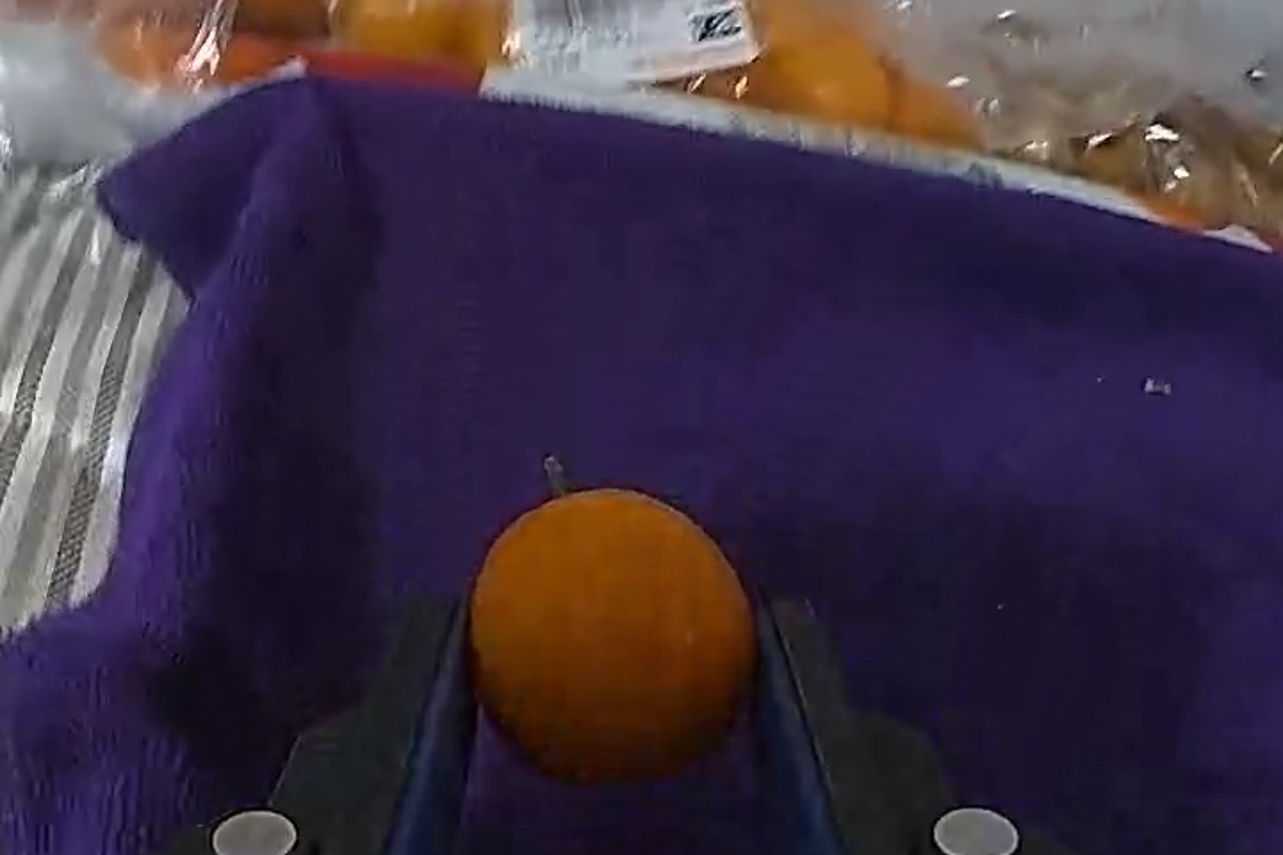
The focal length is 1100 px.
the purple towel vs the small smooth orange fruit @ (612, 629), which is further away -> the purple towel
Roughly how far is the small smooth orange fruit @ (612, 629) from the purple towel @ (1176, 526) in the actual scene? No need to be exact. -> about 6 inches
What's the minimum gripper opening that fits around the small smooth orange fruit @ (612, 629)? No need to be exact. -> about 1 inch
